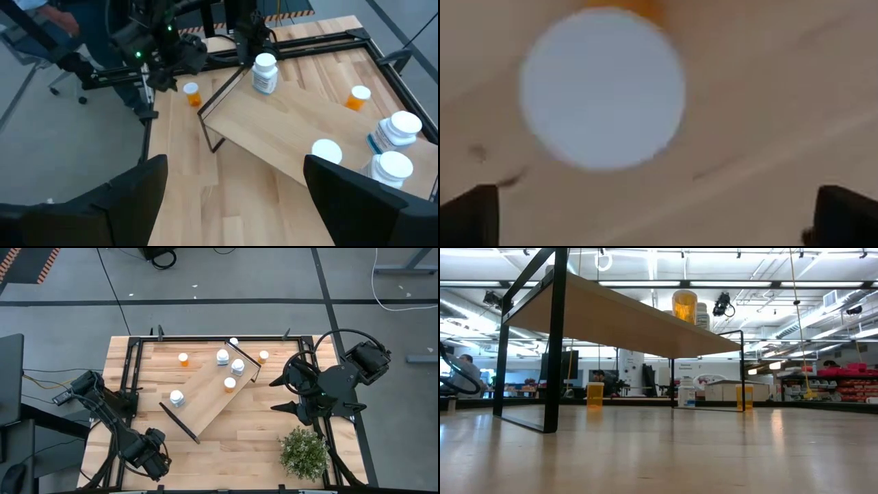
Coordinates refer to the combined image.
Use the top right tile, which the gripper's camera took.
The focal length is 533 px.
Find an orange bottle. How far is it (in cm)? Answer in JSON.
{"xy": [601, 87], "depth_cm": 14.3}
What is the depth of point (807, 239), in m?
0.24
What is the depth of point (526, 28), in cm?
20.5
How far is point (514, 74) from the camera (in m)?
0.21
